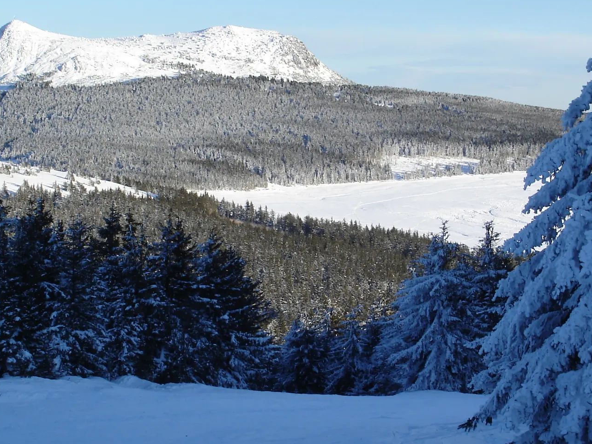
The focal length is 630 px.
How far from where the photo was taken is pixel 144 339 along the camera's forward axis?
2905 cm

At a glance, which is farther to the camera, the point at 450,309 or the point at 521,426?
the point at 450,309

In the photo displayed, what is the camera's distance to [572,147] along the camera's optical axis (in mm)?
9073

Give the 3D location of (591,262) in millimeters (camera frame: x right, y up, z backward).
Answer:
(3686, -513, -7780)

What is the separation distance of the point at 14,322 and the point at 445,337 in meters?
18.4

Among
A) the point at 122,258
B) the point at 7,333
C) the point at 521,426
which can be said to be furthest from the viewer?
the point at 122,258

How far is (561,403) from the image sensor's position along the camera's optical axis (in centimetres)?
858

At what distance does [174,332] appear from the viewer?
2854 centimetres

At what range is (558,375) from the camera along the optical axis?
8652mm

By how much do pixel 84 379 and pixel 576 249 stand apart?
58.0ft

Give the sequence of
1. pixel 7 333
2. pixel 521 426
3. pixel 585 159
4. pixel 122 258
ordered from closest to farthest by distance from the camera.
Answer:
pixel 585 159
pixel 521 426
pixel 7 333
pixel 122 258

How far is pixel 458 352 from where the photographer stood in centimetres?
2836

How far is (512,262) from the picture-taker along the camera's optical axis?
145 feet

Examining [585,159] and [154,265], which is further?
[154,265]

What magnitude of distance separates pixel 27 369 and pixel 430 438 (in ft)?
64.3

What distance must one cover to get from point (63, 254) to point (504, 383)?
22844 mm

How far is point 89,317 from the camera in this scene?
2845cm

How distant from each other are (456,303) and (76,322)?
1751 cm

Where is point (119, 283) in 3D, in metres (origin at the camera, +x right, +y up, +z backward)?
(-8.61, -3.03, -31.06)

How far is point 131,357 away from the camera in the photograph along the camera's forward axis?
29.0 meters

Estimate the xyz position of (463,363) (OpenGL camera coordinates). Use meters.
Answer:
(7.78, -6.54, -28.73)

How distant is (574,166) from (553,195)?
0.55 metres

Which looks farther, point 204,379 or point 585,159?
point 204,379
